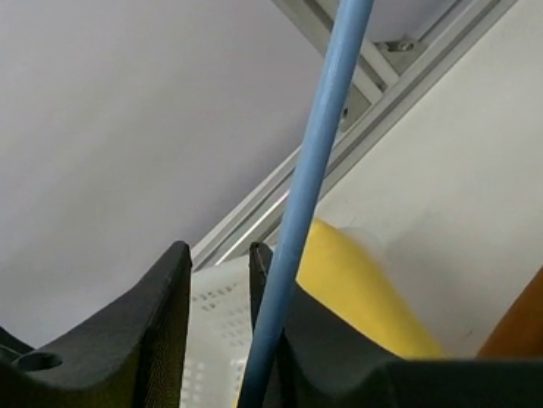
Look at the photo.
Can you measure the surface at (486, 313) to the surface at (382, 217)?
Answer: 0.140 metres.
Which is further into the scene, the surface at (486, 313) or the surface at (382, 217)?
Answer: The surface at (382, 217).
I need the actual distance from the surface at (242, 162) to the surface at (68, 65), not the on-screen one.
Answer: 0.241 metres.
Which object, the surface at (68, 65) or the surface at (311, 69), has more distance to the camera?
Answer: The surface at (311, 69).
